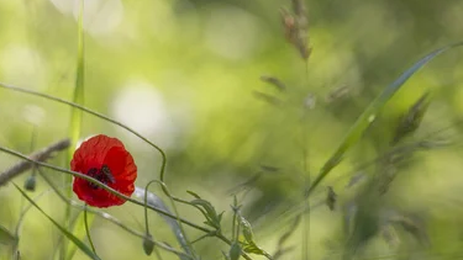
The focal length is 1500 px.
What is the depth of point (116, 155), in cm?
95.9
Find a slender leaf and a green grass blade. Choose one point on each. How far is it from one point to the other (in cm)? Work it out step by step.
Slender leaf: at (373, 115), depth ≈ 101.1 cm
Green grass blade: at (77, 112), depth ≈ 110.1 cm
Gap in the image plane ≈ 20.1 cm
Depth gap = 110.1 - 101.1 = 9.0 cm
Distance = √(gap in the image plane² + depth gap²) = √(20.1² + 9.0²) = 22.0 cm
